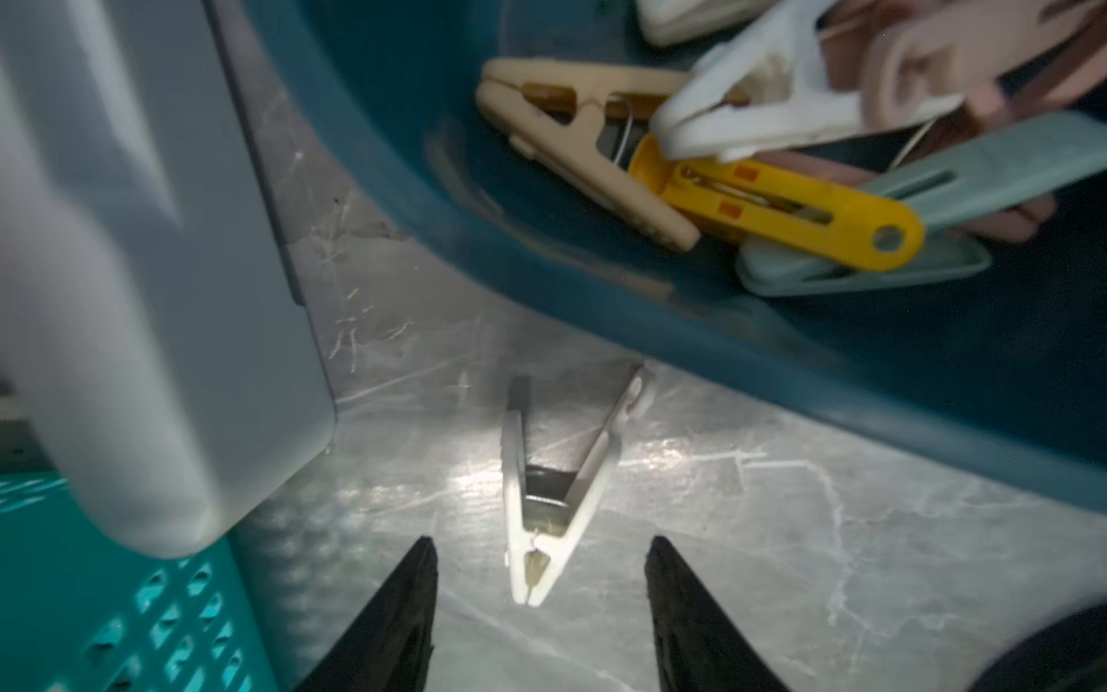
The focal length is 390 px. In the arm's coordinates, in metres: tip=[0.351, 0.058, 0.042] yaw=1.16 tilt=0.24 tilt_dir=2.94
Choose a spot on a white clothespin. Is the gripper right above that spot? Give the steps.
White clothespin: at (697, 126)
Where the gripper would land: (549, 485)
Gap right in the image ≈ 0.026 m
Gap up in the image ≈ 0.090 m
Image right, in the arm's axes = (cos(yaw), sin(yaw)) = (cos(1.16), sin(1.16)) = (0.399, 0.917)
Image up, in the arm's axes = (-sin(yaw), cos(yaw)) = (-0.917, 0.399)
Move = gap right · image right + gap up · image up = 0.026 · (0.399, 0.917) + 0.090 · (-0.917, 0.399) = (-0.072, 0.060) m
Target = tip + move = (0.351, 0.058) + (-0.072, 0.060) = (0.279, 0.118) m
Distance to move = √((-0.072)² + 0.060²) = 0.094 m
Lined up (within 0.02 m)? 0.094 ≥ 0.02, so no
